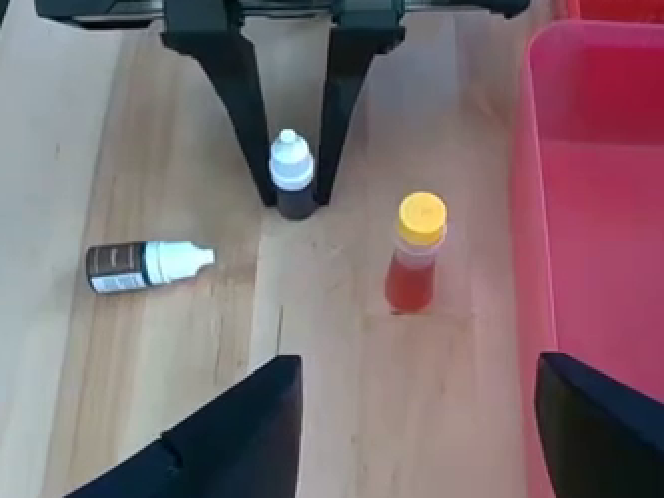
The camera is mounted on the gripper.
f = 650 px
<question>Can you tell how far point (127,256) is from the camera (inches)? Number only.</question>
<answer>10.3</answer>
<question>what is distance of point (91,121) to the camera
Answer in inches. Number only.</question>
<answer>12.4</answer>
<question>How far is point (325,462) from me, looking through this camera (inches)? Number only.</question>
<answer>9.4</answer>
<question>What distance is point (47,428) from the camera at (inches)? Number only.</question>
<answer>9.8</answer>
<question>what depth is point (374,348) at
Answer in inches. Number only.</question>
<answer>10.2</answer>
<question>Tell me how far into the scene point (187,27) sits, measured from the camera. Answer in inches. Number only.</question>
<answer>9.9</answer>
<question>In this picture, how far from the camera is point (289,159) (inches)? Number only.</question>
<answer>10.0</answer>
